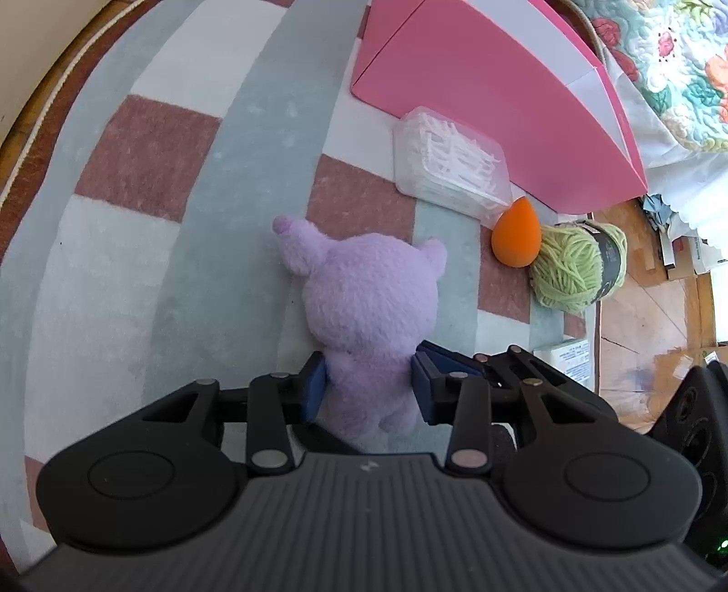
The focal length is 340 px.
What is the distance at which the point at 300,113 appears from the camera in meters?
0.192

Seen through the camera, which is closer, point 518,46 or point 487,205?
point 518,46

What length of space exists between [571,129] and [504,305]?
148mm

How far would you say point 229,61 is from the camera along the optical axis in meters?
0.174

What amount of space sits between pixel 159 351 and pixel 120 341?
0.020m

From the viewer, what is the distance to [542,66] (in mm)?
156

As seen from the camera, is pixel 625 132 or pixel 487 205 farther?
pixel 625 132

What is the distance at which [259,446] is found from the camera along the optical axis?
64 mm

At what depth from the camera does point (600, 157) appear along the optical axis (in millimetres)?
220

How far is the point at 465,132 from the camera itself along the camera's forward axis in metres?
0.225

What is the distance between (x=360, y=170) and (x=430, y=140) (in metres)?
0.050

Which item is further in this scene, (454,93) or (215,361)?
(454,93)

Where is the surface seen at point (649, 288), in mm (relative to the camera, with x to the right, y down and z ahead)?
(611, 18, 542)

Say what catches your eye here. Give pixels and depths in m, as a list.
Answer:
- purple plush toy (367, 290): 0.143 m
- checked rug (150, 150): 0.144 m

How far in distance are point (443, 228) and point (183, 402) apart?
0.197 m

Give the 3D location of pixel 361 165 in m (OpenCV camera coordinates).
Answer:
(-0.003, -0.073, 0.208)

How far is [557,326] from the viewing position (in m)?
0.288

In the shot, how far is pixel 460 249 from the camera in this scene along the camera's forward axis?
0.774 ft
